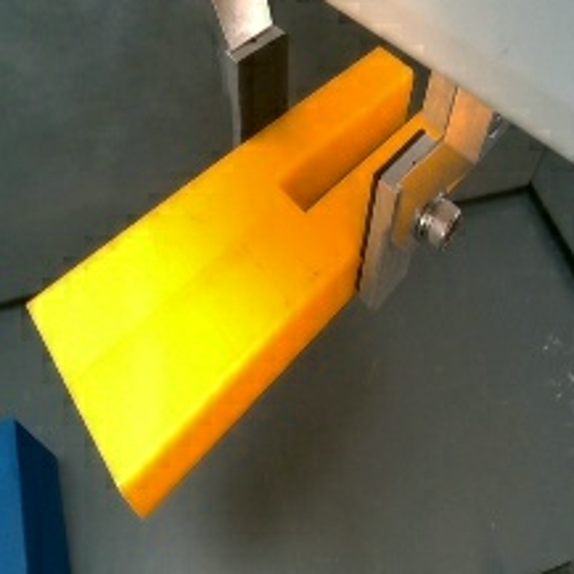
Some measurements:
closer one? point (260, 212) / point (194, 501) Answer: point (260, 212)
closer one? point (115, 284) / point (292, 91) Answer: point (115, 284)
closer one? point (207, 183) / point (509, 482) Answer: point (207, 183)
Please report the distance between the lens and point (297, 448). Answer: ~0.259 meters
